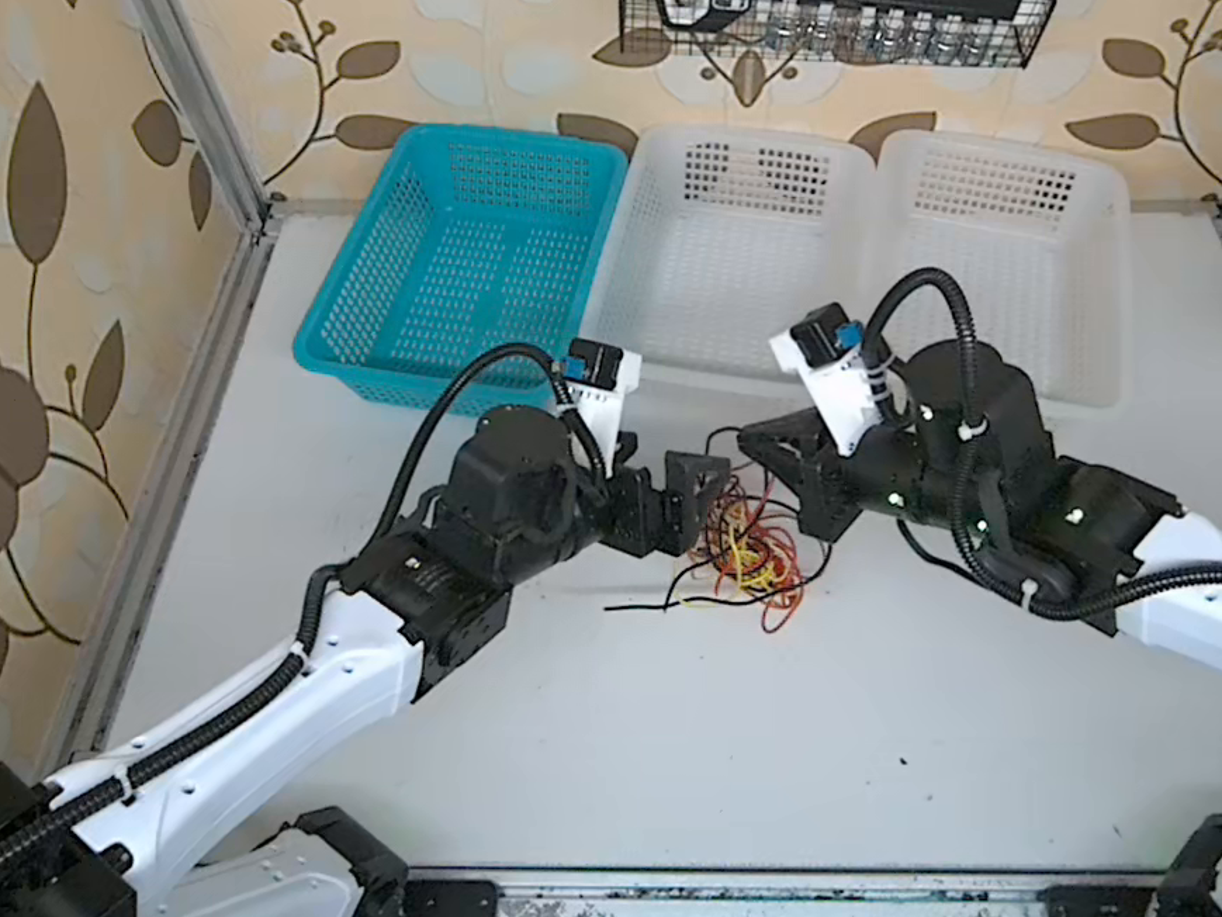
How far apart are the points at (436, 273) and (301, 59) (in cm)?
26.8
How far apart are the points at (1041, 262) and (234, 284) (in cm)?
93.7
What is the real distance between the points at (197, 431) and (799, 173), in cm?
69.8
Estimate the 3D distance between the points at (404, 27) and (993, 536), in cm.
79.5
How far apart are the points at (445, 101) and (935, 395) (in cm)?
74.4
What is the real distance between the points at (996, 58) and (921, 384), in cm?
42.5
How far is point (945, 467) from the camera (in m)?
0.59
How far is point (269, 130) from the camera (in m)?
1.19
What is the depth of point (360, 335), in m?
1.06
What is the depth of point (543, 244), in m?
1.19
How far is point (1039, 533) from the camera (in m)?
0.58
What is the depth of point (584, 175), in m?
1.17
